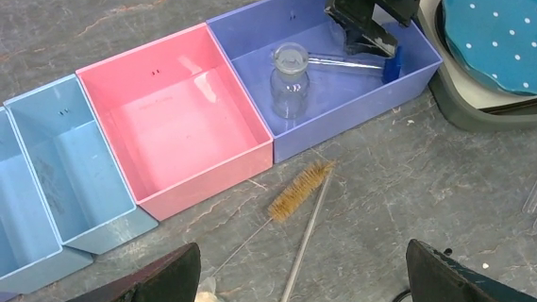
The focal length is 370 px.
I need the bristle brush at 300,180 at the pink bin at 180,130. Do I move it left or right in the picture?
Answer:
left
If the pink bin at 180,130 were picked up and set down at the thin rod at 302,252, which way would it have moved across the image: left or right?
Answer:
right
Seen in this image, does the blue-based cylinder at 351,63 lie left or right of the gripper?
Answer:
right
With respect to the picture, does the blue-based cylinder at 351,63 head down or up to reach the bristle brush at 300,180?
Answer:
down
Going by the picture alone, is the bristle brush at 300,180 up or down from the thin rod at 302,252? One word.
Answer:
up
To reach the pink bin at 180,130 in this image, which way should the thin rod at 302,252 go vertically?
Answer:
up
